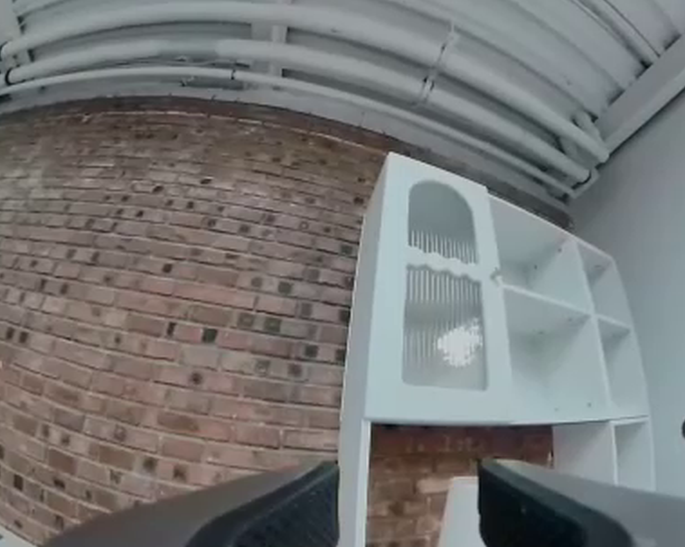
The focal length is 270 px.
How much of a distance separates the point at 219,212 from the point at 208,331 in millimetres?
418

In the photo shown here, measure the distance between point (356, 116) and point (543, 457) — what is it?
67.56 inches

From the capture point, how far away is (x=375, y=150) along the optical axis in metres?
1.266

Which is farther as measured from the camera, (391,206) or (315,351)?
(315,351)

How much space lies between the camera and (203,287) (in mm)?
804

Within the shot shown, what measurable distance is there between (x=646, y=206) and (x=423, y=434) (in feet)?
5.285

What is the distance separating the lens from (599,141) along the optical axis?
1068 millimetres

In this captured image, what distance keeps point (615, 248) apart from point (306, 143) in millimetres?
1672

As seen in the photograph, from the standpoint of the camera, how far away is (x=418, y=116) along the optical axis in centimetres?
121.7

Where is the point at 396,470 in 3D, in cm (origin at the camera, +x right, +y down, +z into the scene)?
(12.5, 53.1, 60.9)

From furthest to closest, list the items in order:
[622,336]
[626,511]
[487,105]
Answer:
1. [487,105]
2. [622,336]
3. [626,511]

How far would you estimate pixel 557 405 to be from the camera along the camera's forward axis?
0.633 m

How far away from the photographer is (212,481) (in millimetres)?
551

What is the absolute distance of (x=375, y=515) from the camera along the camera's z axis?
0.542 meters

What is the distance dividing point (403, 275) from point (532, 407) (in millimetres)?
675

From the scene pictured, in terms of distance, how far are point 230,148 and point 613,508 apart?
4.367ft

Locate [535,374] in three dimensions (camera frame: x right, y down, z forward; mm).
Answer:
(664, 338, 747)

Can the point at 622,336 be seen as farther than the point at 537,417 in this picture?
Yes

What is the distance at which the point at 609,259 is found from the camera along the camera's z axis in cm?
80.4

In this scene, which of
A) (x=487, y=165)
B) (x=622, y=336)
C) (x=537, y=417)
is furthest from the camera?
(x=487, y=165)

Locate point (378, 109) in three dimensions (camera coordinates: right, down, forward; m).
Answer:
(0.136, -0.769, 1.216)

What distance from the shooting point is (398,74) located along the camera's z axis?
42.69 inches
